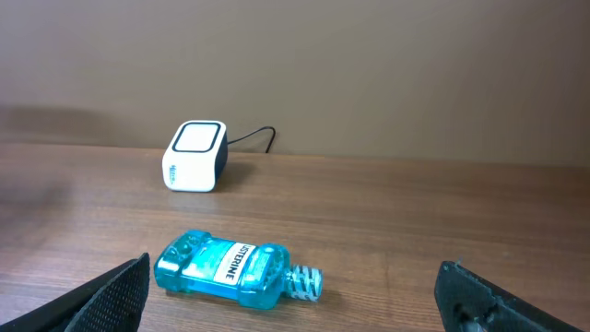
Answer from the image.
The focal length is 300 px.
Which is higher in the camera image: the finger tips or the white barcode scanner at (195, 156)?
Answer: the white barcode scanner at (195, 156)
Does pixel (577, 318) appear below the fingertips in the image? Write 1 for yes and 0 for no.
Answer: 1
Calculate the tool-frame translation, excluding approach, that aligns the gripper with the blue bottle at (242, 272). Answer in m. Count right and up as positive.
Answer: [-0.047, -0.137]
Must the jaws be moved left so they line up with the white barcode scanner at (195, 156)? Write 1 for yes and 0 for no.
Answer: 1
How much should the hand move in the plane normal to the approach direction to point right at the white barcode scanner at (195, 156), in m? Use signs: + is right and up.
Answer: [-0.158, -0.117]
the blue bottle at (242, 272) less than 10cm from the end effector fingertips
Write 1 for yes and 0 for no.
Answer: 0
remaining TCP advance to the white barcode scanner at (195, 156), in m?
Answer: 0.372
